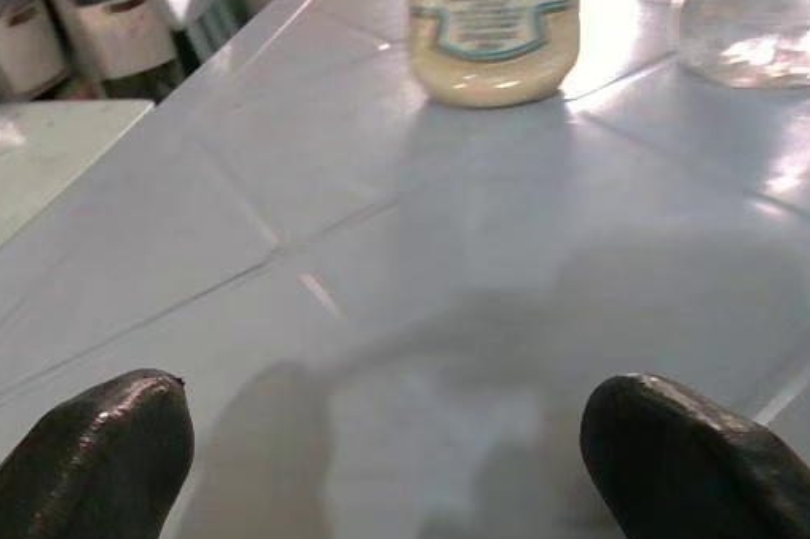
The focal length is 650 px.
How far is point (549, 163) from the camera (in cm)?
19.7
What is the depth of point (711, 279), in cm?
14.8
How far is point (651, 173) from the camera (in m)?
0.185
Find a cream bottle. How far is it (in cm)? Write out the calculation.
Pixel: (495, 50)
Endpoints: (408, 47), (578, 47)
Size in the image = 578 - 408 = 170 px
Actual size ≈ 5.6 cm
Distance = focal length * actual size / size in the image = 650 * 5.6 / 170 = 21.4 cm
